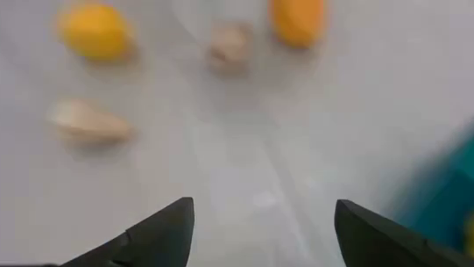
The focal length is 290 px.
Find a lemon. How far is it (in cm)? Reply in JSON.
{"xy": [92, 25], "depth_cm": 25.5}
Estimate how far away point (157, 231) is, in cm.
7.5
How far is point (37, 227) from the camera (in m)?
0.236
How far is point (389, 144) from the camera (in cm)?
25.5
